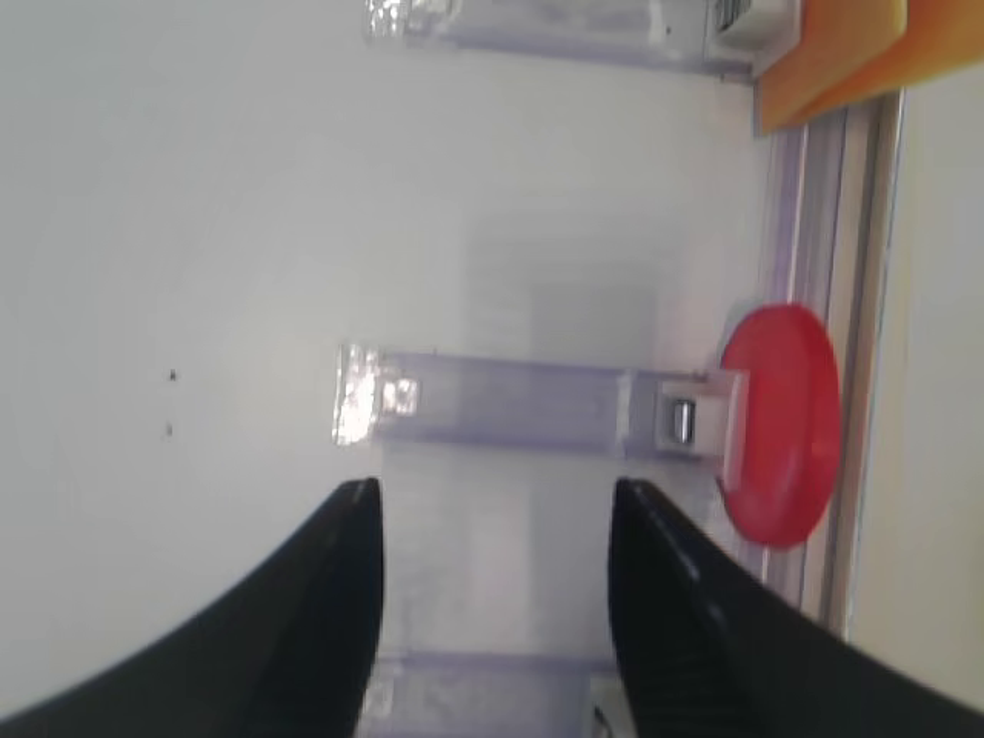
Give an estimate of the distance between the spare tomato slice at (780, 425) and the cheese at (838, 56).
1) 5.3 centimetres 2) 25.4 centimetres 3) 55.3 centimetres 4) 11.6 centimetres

4) 11.6 centimetres

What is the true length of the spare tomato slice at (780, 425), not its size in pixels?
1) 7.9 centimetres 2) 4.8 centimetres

1) 7.9 centimetres

